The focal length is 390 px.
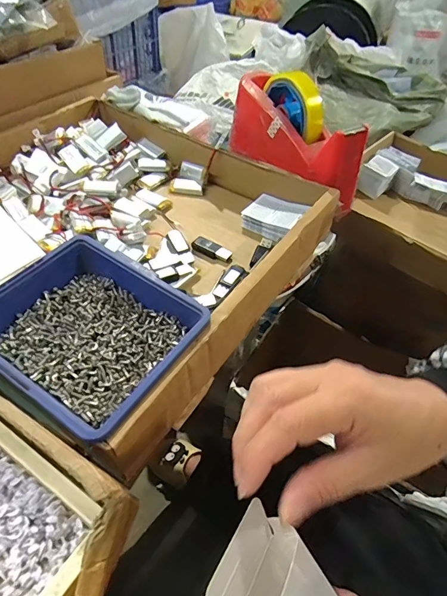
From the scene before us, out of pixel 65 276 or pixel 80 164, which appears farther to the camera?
pixel 80 164

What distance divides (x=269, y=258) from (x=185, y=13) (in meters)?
1.840

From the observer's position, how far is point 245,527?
217mm

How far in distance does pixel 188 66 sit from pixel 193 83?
572 mm

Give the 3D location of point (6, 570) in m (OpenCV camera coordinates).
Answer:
(-0.120, 0.150, 0.213)

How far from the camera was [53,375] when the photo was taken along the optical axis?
0.882 ft

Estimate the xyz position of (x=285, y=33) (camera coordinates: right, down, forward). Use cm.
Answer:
(27.4, -116.2, 170.0)

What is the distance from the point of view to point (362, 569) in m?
0.346

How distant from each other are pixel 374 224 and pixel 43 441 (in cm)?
57.1

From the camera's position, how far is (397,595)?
12.91 inches

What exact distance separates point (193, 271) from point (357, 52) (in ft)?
4.892

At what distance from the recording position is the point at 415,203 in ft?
2.608

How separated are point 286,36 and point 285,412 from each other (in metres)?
1.921

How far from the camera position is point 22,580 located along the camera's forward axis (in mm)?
211

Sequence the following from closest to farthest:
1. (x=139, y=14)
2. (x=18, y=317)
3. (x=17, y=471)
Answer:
1. (x=17, y=471)
2. (x=18, y=317)
3. (x=139, y=14)

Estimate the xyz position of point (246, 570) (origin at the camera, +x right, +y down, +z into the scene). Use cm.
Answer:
(1.2, 14.6, 20.7)

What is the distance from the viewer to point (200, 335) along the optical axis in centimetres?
27.9

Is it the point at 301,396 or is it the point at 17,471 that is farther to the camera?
the point at 17,471

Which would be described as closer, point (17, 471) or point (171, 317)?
point (17, 471)

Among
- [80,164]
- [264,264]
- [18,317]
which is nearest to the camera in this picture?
[18,317]

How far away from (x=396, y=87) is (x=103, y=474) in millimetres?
1557

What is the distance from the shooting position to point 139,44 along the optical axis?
1559 millimetres

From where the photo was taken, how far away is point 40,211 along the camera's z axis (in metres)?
0.420
